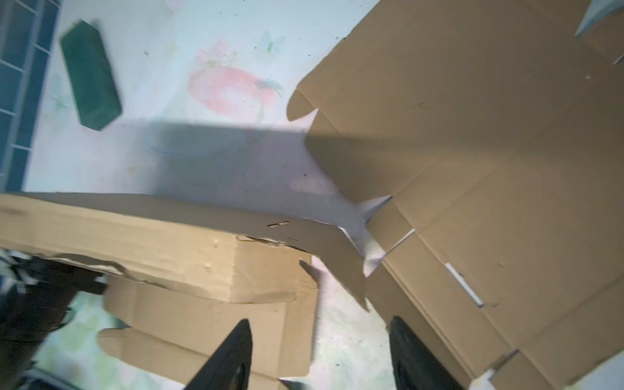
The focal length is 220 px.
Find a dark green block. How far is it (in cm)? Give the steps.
Pixel: (96, 98)
Opposite edges: (76, 25), (104, 126)
Apparent size = √((104 - 76)² + (126 - 25)²) = 105 px
Real size ≈ 19.1 cm
Distance = focal length · real size / apparent size = 220 · 19.1 / 105 = 40.0 cm
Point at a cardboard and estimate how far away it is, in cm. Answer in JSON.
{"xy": [469, 119], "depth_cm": 27.7}
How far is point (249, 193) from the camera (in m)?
0.341
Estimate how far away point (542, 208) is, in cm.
25.3
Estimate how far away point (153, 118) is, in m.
0.398
